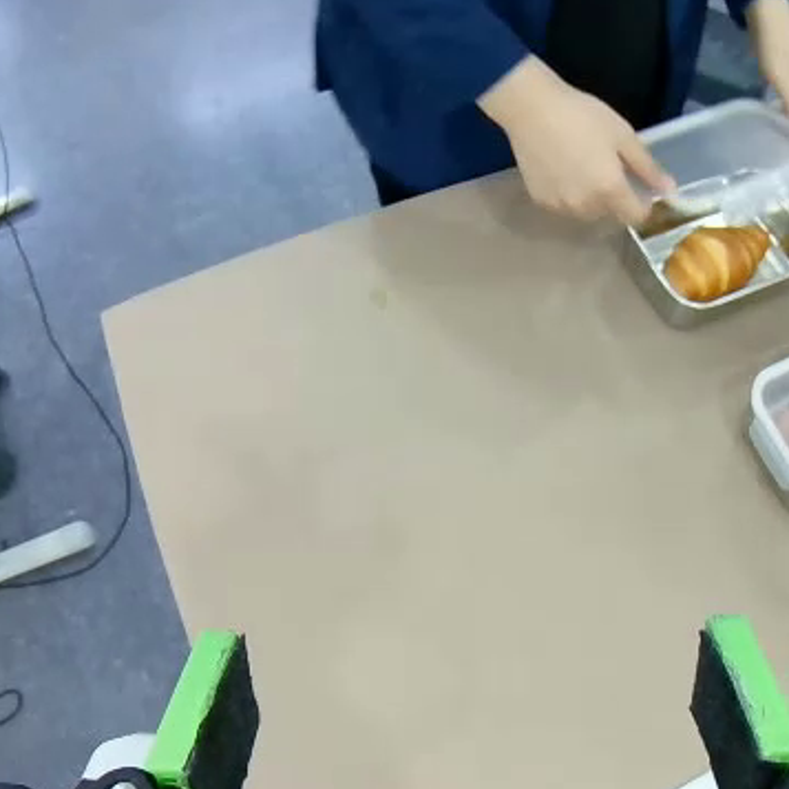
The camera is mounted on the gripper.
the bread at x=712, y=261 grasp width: 0.069 m
